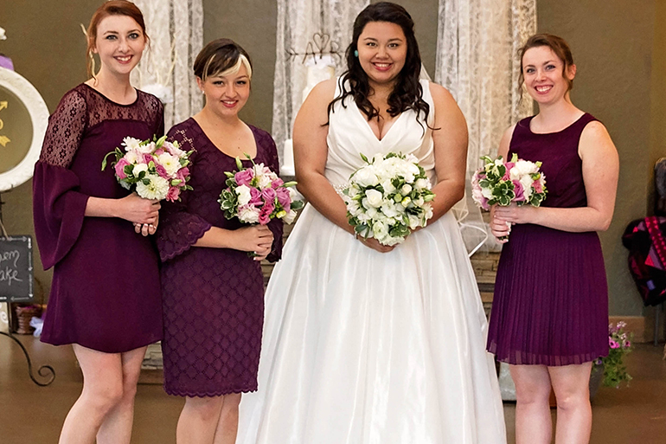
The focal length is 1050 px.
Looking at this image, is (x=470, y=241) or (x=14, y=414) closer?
(x=14, y=414)

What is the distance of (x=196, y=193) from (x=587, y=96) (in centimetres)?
453

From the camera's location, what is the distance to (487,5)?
6.38 metres

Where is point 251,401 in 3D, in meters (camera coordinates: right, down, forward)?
(-0.27, 0.59, 3.46)

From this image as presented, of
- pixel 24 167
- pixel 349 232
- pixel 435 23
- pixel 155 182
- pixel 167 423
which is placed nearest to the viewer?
pixel 155 182

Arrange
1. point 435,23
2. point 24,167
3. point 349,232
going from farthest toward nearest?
1. point 435,23
2. point 24,167
3. point 349,232

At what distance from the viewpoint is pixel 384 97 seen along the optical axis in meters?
3.37

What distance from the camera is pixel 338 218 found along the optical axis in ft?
10.8

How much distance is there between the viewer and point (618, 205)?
705 centimetres

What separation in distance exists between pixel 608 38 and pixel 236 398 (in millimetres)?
4660

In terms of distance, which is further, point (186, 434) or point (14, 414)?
point (14, 414)

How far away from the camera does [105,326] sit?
2.89 metres

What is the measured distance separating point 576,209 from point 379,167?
616 millimetres

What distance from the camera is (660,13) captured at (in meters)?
7.06

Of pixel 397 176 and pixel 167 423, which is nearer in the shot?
pixel 397 176

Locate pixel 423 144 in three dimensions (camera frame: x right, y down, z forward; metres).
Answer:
(0.29, -0.24, 3.34)

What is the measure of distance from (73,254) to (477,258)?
3.64 m

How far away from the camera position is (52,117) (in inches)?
115

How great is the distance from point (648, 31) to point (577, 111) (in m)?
3.97

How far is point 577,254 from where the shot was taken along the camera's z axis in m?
3.23

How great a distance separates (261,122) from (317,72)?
3.69 ft

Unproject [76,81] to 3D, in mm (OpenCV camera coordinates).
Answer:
(-1737, -949, 7093)

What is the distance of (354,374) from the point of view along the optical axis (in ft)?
10.8
